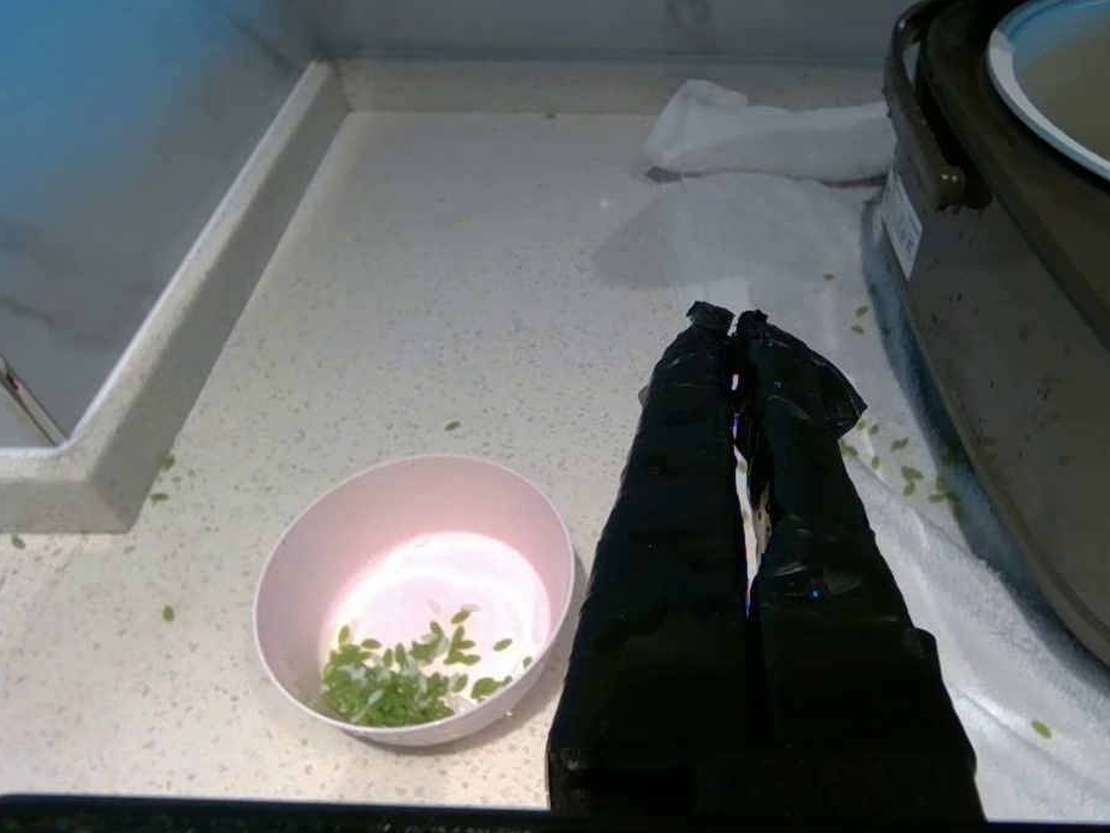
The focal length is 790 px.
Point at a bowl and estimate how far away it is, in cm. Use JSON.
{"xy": [429, 541], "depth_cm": 35.4}
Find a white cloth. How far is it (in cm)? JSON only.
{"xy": [742, 237], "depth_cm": 51.6}
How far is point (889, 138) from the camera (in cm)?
56.6
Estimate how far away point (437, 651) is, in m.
0.32
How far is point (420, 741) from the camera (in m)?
0.28
